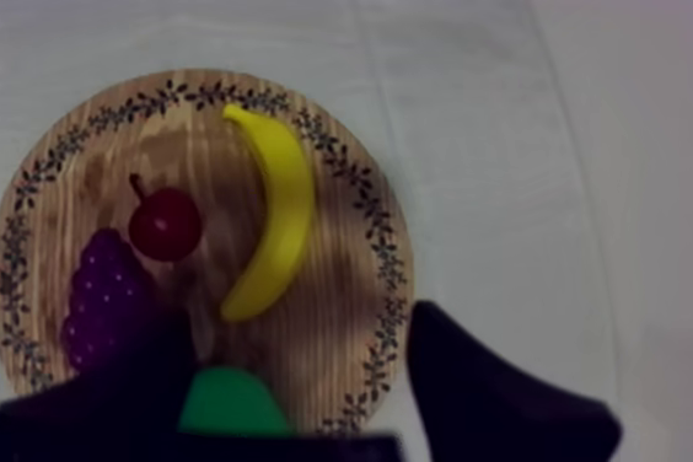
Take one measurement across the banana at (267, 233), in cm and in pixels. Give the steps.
True size: about 12.7 cm
Edges: (266, 309), (269, 119)
Size in the image = sqrt((269 - 266)^2 + (309 - 119)^2) = 190 px
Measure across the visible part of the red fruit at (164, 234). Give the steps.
True size: about 4.5 cm
Edges: (164, 261), (166, 188)
Size in the image = sqrt((166 - 164)^2 + (261 - 188)^2) = 73 px
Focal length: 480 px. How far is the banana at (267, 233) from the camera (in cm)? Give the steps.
Depth = focal length * true size / size in the image = 480 * 12.7 / 190 = 32.1 cm
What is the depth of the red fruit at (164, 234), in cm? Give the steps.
Depth = focal length * true size / size in the image = 480 * 4.5 / 73 = 29.6 cm
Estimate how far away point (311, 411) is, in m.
0.31
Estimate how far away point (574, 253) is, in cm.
39.3
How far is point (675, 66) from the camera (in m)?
0.30
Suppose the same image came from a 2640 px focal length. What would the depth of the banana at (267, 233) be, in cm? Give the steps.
Depth = focal length * true size / size in the image = 2640 * 12.7 / 190 = 176.5 cm
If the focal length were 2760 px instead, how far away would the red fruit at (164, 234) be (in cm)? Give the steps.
Depth = focal length * true size / size in the image = 2760 * 4.5 / 73 = 170.1 cm
